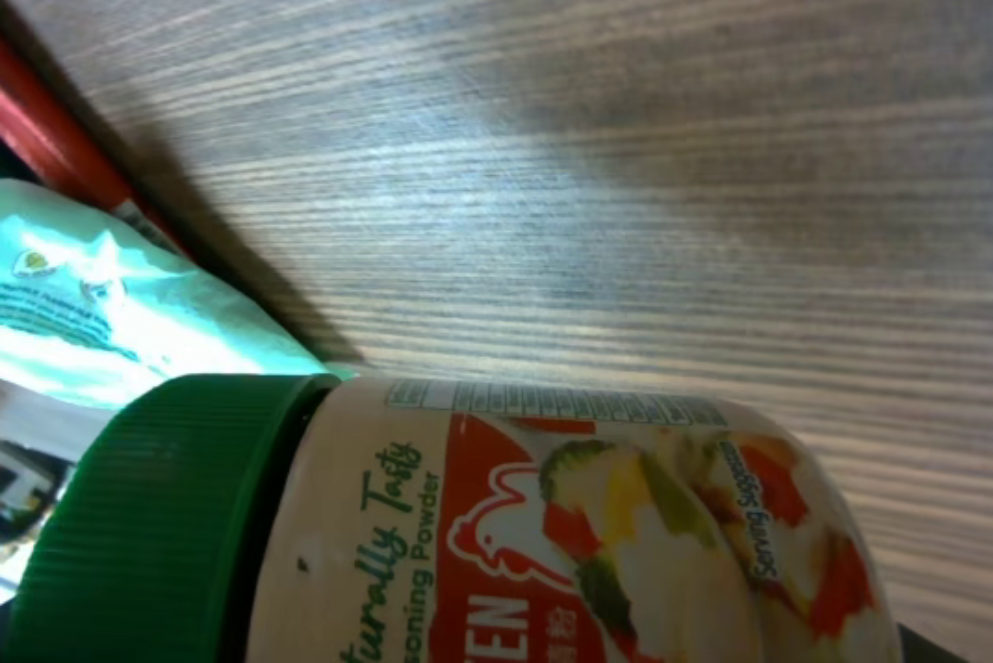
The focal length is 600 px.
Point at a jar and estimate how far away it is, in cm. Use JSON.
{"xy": [364, 520], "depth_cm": 6.4}
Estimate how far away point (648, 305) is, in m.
0.130
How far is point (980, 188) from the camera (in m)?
0.086
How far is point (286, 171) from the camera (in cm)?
14.0
